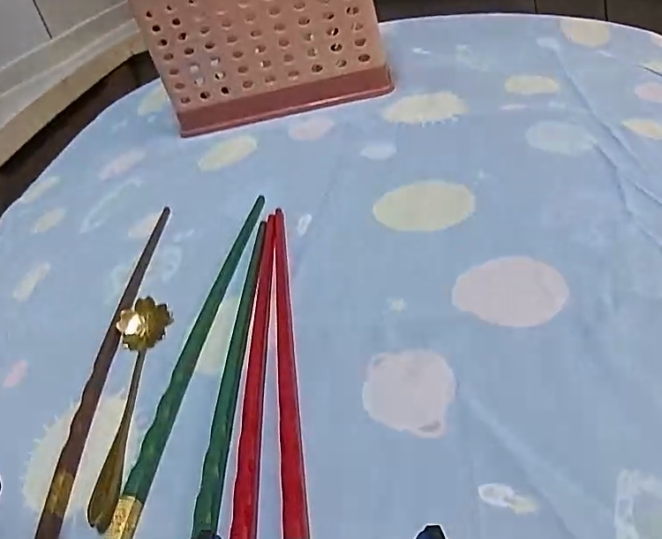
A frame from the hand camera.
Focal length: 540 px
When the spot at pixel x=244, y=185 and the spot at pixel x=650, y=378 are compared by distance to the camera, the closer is the spot at pixel x=650, y=378.
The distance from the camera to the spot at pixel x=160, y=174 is 407 mm.
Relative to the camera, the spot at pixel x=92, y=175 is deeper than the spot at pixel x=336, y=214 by 161 mm.
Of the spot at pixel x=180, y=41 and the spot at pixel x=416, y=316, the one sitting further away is the spot at pixel x=180, y=41.
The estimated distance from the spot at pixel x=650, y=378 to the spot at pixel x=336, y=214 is 181 mm.
